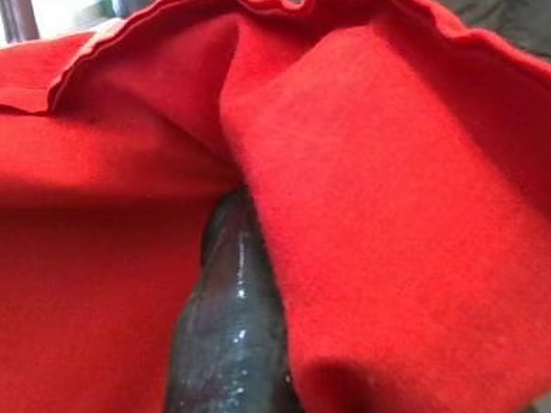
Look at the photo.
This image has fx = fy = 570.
Looking through the camera, point (85,192) is about 8cm away.
The range from the camera to point (255,183) is 6cm.
Measured point to point, point (57,196) and point (255,183) are 4cm apart.
The direct distance between point (467,0) and point (72,269) works out to 87cm.
The camera sees point (13,289) at a depth of 10cm.
Looking at point (368,85) and point (57,196), the one further back is point (57,196).
